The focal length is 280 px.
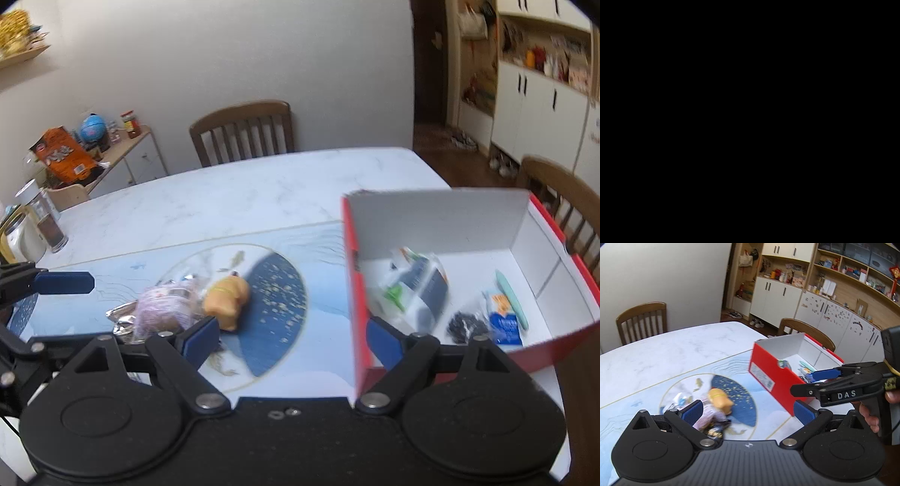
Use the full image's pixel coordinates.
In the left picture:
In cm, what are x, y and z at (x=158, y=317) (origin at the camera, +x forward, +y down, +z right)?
(27.4, 6.5, -14.6)

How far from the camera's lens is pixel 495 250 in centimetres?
35.4

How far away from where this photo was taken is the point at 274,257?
41.6 centimetres

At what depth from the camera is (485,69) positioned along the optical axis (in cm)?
166.8

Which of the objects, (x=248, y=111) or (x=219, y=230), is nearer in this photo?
(x=219, y=230)

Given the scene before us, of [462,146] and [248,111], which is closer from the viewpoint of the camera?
[248,111]

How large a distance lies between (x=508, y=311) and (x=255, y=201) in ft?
1.522

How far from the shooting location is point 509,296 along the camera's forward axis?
0.902ft

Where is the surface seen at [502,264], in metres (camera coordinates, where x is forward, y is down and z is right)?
(0.335, 0.009, 0.314)

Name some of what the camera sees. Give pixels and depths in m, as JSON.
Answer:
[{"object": "wrapped packet", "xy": [416, 288], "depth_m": 0.273}, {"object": "red box", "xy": [354, 285], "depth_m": 0.226}, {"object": "pale green pen", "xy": [510, 299], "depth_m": 0.273}, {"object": "pink-striped pouch", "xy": [165, 313], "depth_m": 0.274}, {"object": "orange toy", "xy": [226, 299], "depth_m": 0.312}, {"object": "foil wrapper", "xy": [121, 317], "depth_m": 0.312}]

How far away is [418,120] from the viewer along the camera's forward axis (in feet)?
8.455

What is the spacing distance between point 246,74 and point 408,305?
1.184m

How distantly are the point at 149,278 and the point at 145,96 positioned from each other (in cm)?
110.6

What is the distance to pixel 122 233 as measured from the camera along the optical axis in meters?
0.537

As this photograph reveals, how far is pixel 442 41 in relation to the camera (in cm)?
191.4

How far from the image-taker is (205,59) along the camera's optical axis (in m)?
0.954

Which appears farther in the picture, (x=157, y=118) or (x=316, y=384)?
(x=157, y=118)

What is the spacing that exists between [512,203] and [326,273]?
288mm
